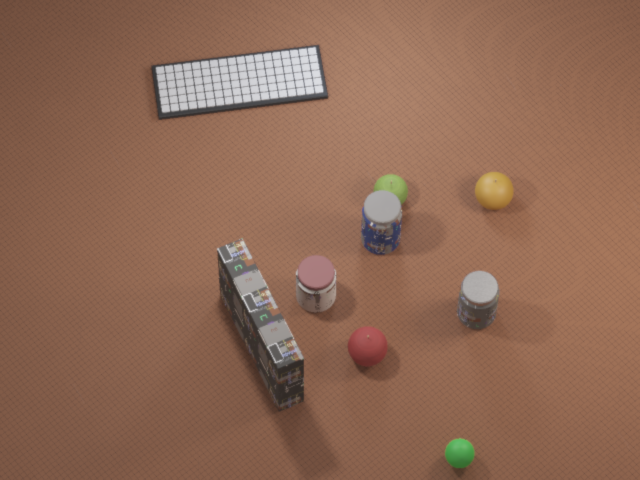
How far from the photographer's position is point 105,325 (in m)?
4.842

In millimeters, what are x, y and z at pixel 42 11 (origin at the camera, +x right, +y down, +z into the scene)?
(-594, -489, 5198)

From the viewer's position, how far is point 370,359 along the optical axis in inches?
187.10

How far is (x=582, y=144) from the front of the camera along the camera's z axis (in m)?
5.048

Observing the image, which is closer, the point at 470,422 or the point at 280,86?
the point at 470,422

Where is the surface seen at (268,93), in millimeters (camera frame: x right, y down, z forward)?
(-108, -307, 5086)

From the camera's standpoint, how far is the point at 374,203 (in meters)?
4.822

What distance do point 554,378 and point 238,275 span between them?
663 millimetres

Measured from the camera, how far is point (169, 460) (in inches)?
185.19

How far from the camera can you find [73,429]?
473.4 cm

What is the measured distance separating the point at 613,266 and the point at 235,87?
87.5 cm

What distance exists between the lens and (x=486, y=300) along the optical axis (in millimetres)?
4745

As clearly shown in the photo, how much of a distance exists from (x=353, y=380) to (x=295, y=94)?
26.07 inches

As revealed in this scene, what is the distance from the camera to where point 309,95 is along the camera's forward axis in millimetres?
5085

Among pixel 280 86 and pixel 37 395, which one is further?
pixel 280 86

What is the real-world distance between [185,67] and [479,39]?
0.629m
